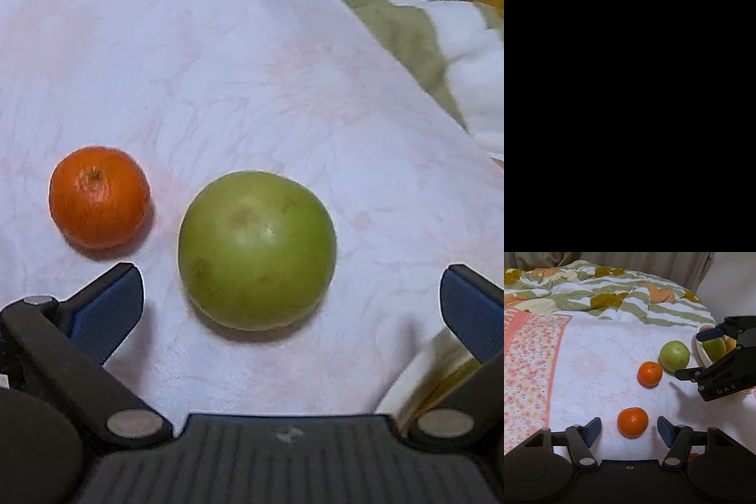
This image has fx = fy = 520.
### Depth reading at pixel x=66, y=78? Report lengths in centimeters. Just the number.
21.2

### If I'm looking through this camera, how far away is the green apple @ x=256, y=251? Report lengths in centimeters. Just the number.
15.6

### depth from camera for pixel x=384, y=210
Report lengths in centimeters. Just the number.
21.2

### Find the depth of pixel x=2, y=260. Report lengths in centimeters. Just the number.
18.7

### camera-to-pixel x=276, y=99 minus camera-to-pixel x=39, y=387? Report lengths in centimeters. Just the number.
14.4

### If I'm looking through this camera, how far away is pixel x=129, y=324? Report lengths in centimeters. Just the number.
13.1

### i need the depth for pixel x=81, y=253
Report lengths in centimeters. Just the number.
19.2

### What's the as-the-crow-flies distance from the green apple @ x=256, y=251 to pixel x=276, y=99? Report lengths in centimeters. Just the number.
9.1

